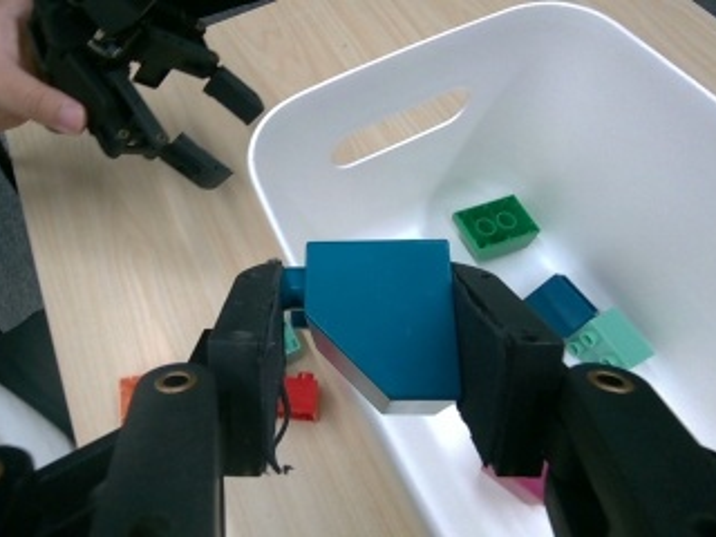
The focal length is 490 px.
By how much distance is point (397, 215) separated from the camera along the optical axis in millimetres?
333

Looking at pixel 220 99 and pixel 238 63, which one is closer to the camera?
pixel 220 99

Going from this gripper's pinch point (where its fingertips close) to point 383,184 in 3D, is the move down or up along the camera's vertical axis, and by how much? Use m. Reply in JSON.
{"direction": "up", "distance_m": 0.057}

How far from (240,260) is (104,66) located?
5.75 inches

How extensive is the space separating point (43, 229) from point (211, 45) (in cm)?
22.1

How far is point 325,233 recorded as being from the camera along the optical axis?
0.306 m

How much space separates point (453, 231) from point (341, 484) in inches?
7.03

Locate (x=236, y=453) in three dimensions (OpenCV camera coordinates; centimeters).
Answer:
(-1.9, 2.9, 7.5)

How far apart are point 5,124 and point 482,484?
34.6 cm

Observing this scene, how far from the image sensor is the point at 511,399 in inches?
2.99

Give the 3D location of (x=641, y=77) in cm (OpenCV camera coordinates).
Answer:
(12.5, -8.5, 22.5)

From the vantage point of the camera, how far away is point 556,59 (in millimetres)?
252

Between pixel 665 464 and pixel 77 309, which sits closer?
pixel 665 464

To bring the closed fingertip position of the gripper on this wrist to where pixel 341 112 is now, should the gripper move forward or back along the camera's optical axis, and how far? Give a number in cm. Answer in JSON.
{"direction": "forward", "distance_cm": 11.5}

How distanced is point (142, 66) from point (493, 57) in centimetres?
21.4

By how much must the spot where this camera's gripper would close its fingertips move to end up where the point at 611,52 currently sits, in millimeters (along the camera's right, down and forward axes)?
(116, -105, 118)

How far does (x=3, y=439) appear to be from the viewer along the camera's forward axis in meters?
0.308

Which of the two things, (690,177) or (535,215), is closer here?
(690,177)

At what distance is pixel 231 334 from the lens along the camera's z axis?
7.2cm

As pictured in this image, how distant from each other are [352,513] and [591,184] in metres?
0.226

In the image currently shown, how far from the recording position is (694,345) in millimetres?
266

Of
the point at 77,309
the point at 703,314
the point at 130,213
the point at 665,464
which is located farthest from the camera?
the point at 130,213

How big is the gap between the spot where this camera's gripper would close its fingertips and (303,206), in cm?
16.6

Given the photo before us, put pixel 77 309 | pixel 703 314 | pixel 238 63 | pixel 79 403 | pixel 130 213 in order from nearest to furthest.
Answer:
1. pixel 703 314
2. pixel 79 403
3. pixel 77 309
4. pixel 130 213
5. pixel 238 63

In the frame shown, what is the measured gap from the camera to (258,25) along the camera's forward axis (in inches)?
17.67

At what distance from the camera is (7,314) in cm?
97.3

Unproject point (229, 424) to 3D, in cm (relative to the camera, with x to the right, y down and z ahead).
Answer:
(-2.0, 2.4, 7.4)
